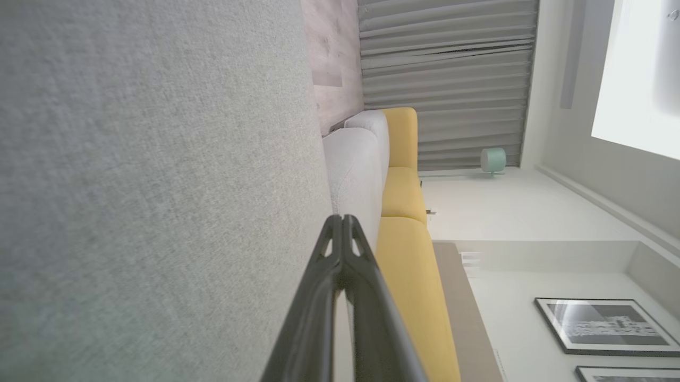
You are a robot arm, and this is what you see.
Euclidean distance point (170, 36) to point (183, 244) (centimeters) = 10.8
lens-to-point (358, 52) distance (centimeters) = 307.7
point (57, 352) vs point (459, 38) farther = point (459, 38)
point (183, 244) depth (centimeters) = 13.4
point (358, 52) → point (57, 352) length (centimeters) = 353.0
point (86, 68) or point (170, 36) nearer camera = point (86, 68)
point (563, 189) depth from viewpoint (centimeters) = 262.6
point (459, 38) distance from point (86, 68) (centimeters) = 376.7
